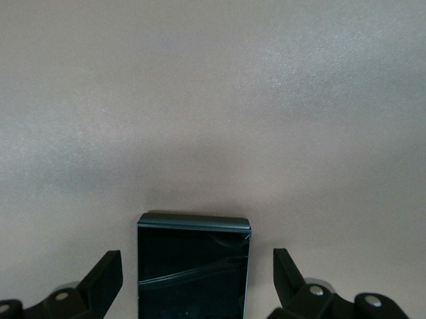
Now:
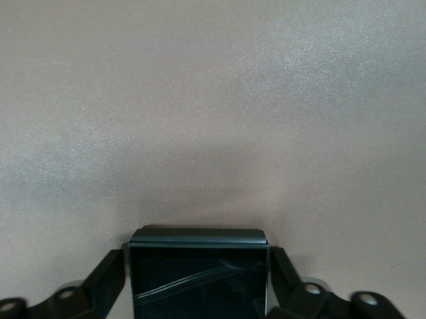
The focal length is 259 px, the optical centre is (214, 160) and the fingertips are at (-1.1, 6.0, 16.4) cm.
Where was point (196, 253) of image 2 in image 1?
[192, 234]
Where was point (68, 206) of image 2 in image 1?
[86, 191]
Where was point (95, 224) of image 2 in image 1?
[107, 207]
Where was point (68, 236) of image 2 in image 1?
[84, 217]
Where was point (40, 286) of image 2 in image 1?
[58, 258]
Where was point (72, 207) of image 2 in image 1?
[89, 192]
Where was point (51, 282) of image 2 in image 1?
[67, 255]
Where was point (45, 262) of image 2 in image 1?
[63, 237]
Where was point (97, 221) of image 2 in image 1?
[109, 205]
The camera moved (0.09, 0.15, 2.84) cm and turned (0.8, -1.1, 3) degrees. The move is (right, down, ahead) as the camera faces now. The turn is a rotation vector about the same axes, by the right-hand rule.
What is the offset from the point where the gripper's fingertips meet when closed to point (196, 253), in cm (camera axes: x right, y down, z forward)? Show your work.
Match in image 1: (192, 234)
Lens distortion: small
Corrected for the turn = (192, 234) rotated by (-0.8, 1.1, -3) degrees = (201, 239)
Shift in y = 239 − 253 = -14 px
Pixels from centre = 239 − 160 = 79 px
Depth = (focal length × move down − pixels from centre × move ahead) ÷ shift = (259 × 0.15 − 79 × 2.84) ÷ (-14) = (38.85 − 224.36) ÷ (-14) = -185.51 ÷ (-14) = 13.3 cm
Right of the camera = (x − centre x) × depth ÷ focal length = (196 − 214) × 13.3 ÷ 259 = -0.9 cm
Down from the camera = (y − centre y) × depth ÷ focal length = (253 − 160) × 13.3 ÷ 259 = 4.8 cm
Offset = (right, down, depth) − fingertips = (-0.9, 4.8, 13.3) − (-1.1, 6.0, 16.4) = (0.2, -1.2, -3.1) cm
Would the fingertips close on that exact spot? maybe
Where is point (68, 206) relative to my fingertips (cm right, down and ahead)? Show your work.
Match in image 1: (86, 191)
Lens distortion: small
Corrected for the turn = (86, 191) rotated by (-0.8, 1.1, -3) degrees = (94, 201)
Shift in x = 94 − 68 = 26 px
Pixels from centre = 94 − 214 = -120 px
Depth = (focal length × move right − pixels from centre × move ahead) ÷ shift = (259 × 0.09 − (-120) × 2.84) ÷ 26 = (23.31 − (-340.8)) ÷ 26 = 364.11 ÷ 26 = 14.0 cm
Right of the camera = (x − centre x) × depth ÷ focal length = (68 − 214) × 14.0 ÷ 259 = -7.9 cm
Down from the camera = (y − centre y) × depth ÷ focal length = (206 − 160) × 14.0 ÷ 259 = 2.5 cm
Offset = (right, down, depth) − fingertips = (-7.9, 2.5, 14.0) − (-1.1, 6.0, 16.4) = (-6.8, -3.5, -2.4) cm
Would the fingertips close on that exact spot? no
